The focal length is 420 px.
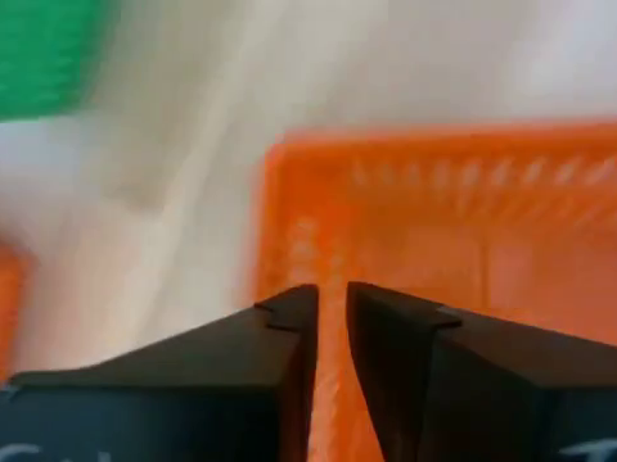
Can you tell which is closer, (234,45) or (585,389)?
(585,389)

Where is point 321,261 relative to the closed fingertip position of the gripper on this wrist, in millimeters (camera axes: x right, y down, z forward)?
(-1, -10, 27)

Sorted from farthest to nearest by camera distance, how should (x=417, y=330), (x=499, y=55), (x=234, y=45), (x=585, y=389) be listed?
(x=234, y=45) → (x=499, y=55) → (x=417, y=330) → (x=585, y=389)

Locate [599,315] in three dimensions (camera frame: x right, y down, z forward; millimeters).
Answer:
(86, 25, 126)

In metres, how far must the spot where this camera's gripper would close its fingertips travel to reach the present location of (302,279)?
0.021

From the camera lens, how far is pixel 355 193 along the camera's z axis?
0.139 m

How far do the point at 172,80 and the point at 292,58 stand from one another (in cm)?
4.8

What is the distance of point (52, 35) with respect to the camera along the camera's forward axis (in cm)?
15.3

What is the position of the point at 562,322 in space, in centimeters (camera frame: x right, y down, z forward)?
(7.7, 2.8, 12.8)

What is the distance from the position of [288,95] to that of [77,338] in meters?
0.141

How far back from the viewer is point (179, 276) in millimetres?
164

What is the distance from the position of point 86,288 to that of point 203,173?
7.7 centimetres

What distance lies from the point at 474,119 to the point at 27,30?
0.159 metres

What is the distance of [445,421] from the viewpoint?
0.051 metres

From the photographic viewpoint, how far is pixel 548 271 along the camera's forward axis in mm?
129

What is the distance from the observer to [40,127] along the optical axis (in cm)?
17.7

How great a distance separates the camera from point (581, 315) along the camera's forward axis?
127mm

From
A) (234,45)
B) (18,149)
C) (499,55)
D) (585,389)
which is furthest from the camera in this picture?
(18,149)

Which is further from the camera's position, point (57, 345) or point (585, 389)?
point (57, 345)

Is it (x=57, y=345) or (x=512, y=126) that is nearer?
(x=512, y=126)

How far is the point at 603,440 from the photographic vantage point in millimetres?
38

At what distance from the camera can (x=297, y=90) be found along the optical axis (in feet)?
0.474

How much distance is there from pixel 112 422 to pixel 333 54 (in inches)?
5.22

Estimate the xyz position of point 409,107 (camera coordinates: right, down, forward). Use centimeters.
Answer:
(3.2, -4.0, 13.6)

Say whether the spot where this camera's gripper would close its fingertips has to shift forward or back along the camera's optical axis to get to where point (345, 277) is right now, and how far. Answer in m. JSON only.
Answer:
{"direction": "forward", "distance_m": 0.032}

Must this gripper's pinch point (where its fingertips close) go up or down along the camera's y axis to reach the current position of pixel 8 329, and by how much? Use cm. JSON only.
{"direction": "down", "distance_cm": 2.7}

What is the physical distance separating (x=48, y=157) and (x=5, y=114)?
27mm
